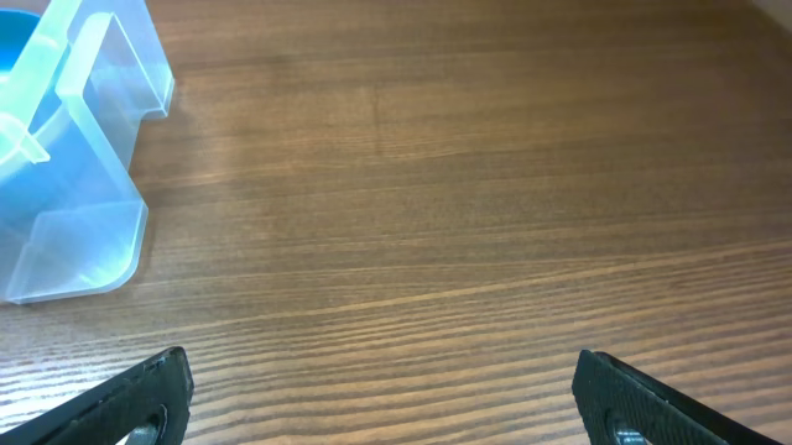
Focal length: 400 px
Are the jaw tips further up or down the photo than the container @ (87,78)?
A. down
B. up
A.

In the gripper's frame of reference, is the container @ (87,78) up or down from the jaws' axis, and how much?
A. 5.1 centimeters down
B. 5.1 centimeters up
B.

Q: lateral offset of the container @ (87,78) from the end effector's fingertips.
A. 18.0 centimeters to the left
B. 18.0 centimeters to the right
A.

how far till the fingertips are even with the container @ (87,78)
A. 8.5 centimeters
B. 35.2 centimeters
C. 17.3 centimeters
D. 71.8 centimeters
C.

